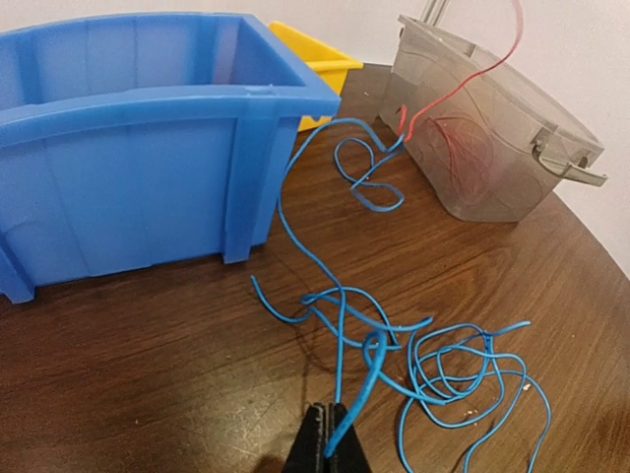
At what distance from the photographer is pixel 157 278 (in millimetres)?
178

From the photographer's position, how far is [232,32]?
0.205 m

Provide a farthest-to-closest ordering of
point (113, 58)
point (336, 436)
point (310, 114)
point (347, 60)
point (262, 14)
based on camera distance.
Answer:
point (262, 14), point (347, 60), point (113, 58), point (310, 114), point (336, 436)

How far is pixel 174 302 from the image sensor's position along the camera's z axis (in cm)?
17.2

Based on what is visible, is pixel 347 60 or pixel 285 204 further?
pixel 347 60

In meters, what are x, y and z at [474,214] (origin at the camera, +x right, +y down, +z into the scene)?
(0.145, -0.031, 0.294)

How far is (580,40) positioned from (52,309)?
0.719 meters

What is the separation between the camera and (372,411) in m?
0.163

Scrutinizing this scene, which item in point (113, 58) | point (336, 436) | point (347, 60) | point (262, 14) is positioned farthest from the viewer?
point (262, 14)

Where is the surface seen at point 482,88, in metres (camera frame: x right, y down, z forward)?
(0.131, -0.130, 0.230)

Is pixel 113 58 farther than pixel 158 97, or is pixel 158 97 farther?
pixel 113 58

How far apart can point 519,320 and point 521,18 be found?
0.543m

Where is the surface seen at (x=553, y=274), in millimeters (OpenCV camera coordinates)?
(247, 30, 297)

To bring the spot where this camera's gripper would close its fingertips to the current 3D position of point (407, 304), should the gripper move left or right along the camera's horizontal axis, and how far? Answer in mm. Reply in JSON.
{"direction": "right", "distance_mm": 56}

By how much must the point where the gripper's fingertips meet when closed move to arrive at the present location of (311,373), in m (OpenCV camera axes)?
(-0.007, 0.015, 0.076)

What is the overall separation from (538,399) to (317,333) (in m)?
0.175

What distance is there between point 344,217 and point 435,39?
0.196 meters

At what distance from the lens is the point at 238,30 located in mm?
205

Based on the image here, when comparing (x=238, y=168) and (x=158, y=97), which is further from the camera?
(x=238, y=168)

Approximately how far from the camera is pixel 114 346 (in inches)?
5.69

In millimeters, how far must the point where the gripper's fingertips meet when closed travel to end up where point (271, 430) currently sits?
68

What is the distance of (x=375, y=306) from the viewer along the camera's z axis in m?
0.209

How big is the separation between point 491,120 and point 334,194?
145mm

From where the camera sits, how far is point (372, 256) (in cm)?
23.7

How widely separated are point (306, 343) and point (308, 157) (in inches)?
7.01

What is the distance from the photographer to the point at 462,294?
238 mm

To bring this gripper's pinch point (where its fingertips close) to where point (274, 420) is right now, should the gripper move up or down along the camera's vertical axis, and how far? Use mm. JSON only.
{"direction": "down", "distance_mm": 33}
